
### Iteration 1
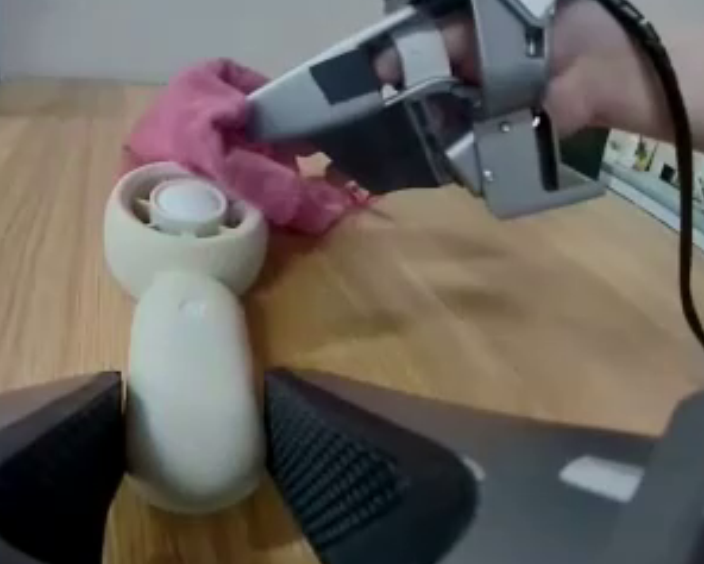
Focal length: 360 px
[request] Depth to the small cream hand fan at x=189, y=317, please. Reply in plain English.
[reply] The camera is 102 millimetres from the small cream hand fan at x=189, y=317.
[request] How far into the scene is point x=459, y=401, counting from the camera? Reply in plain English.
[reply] Around 174 millimetres.
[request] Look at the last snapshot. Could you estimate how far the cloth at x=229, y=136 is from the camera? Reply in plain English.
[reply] The cloth at x=229, y=136 sits about 145 millimetres away.

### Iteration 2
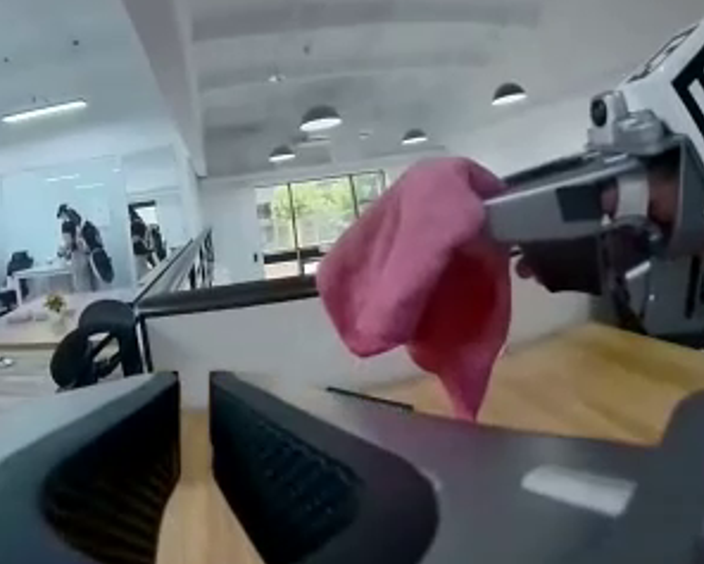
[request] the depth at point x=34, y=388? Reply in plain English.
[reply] 2133 millimetres or so.
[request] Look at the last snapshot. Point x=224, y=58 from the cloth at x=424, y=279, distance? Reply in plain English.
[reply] It comes to 5777 millimetres.
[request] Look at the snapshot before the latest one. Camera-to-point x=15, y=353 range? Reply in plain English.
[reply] 96 millimetres.
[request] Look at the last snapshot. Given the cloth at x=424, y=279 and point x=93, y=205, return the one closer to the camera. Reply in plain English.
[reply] The closer one is the cloth at x=424, y=279.
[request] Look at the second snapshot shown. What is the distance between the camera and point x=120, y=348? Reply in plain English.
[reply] It's about 698 millimetres away.
